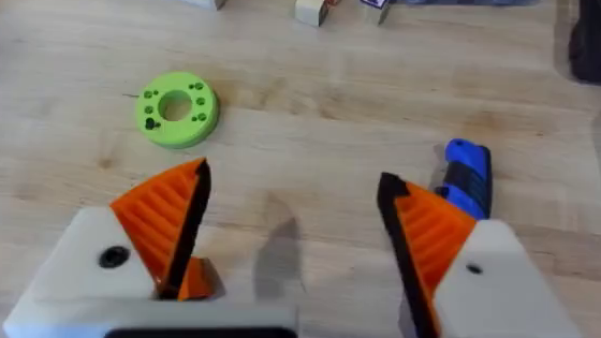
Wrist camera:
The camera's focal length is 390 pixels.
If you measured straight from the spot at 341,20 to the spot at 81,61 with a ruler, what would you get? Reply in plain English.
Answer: My estimate is 32.1 cm.
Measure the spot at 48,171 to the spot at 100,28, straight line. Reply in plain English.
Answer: About 18.8 cm, straight-line.
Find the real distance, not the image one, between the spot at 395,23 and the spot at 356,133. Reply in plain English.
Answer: Around 15.4 cm, point to point.
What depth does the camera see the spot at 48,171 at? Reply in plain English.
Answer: 42.5 cm.
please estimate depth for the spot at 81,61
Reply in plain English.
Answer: About 46.4 cm from the camera.
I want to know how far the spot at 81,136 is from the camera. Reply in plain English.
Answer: The camera is 43.6 cm from the spot at 81,136.
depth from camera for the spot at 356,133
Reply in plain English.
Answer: Approximately 43.6 cm.
